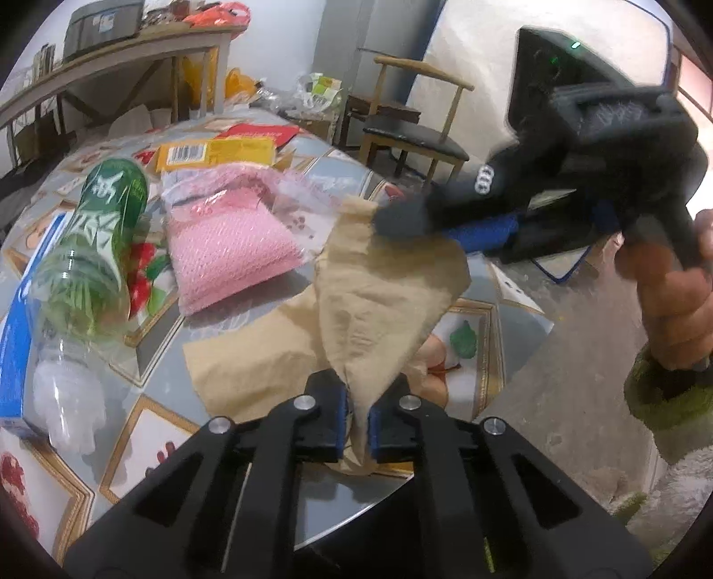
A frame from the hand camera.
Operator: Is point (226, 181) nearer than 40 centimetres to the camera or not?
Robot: yes
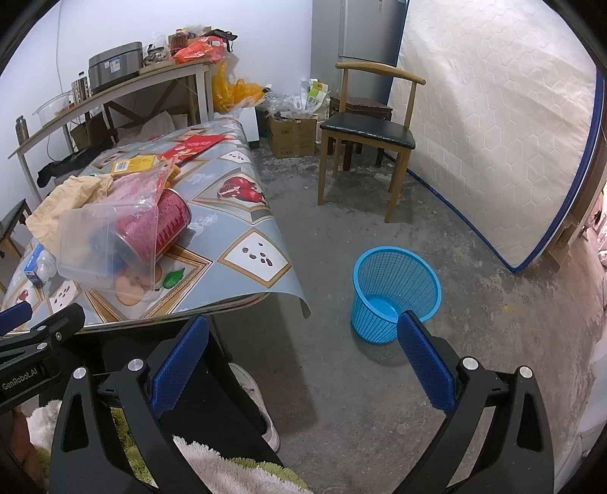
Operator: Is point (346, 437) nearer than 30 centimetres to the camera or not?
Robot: no
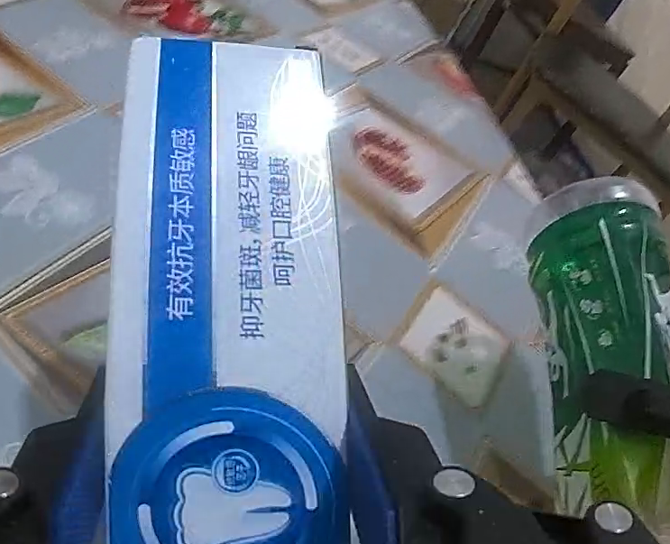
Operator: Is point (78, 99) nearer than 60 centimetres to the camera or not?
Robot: yes
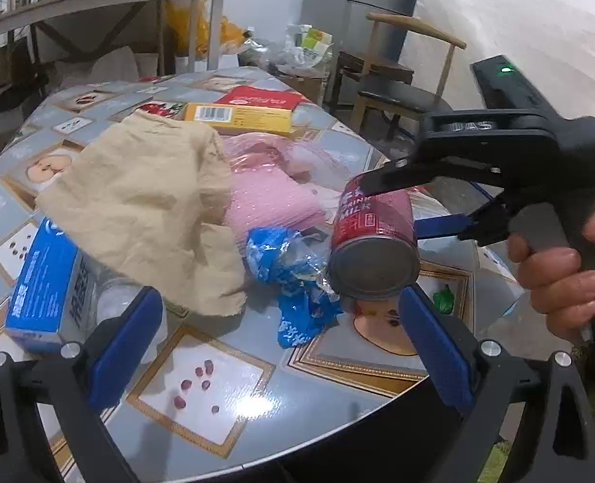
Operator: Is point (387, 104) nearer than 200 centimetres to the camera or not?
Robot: yes
